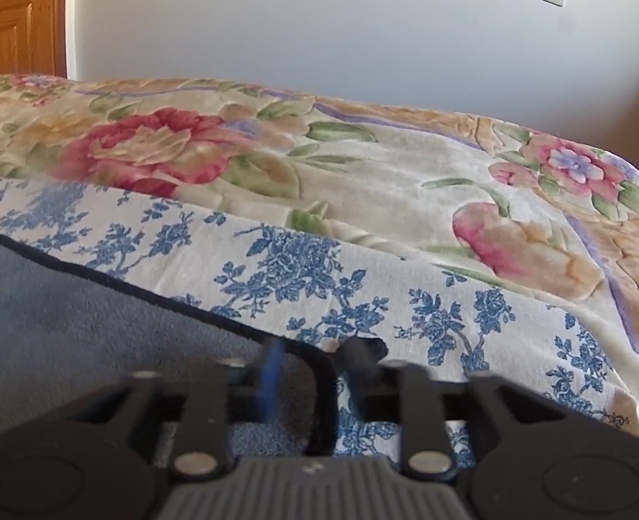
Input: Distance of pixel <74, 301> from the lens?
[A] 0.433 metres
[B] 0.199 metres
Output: B
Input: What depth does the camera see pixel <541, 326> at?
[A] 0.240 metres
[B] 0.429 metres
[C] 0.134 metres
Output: A
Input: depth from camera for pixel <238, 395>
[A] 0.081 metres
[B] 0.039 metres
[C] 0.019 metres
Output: A
